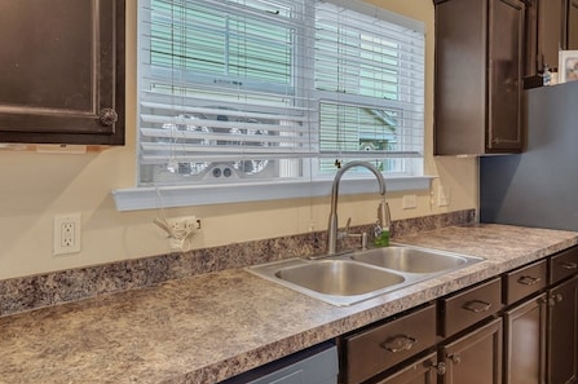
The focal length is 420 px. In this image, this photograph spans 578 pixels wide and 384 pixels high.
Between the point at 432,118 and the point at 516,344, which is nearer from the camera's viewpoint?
the point at 516,344

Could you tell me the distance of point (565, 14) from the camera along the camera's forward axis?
2639mm

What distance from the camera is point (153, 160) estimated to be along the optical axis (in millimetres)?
1409

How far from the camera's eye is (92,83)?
960 mm

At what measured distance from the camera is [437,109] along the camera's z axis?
2443 millimetres

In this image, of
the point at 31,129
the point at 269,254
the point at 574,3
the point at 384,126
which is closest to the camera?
the point at 31,129

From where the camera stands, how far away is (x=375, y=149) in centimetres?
218

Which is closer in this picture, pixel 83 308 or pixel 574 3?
pixel 83 308

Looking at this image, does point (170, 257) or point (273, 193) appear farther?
point (273, 193)

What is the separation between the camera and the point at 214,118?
1582 millimetres

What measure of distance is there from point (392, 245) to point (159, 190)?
3.71 ft

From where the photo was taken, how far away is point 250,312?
3.79 ft

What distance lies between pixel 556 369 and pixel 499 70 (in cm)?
159

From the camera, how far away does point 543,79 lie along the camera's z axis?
2.43m

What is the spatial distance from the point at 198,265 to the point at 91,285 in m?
0.35

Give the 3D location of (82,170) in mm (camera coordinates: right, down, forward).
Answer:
(-626, -69, 1275)

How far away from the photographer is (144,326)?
1064 mm

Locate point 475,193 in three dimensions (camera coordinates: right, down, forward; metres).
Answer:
(1.24, 0.01, 2.73)

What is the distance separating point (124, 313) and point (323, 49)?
4.49 ft

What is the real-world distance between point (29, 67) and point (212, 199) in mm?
767

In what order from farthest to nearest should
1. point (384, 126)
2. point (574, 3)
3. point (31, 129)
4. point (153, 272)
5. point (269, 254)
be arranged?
point (574, 3)
point (384, 126)
point (269, 254)
point (153, 272)
point (31, 129)

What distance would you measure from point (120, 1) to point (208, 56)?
565mm

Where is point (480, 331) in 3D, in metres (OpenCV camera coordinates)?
(0.72, 0.52, 1.57)
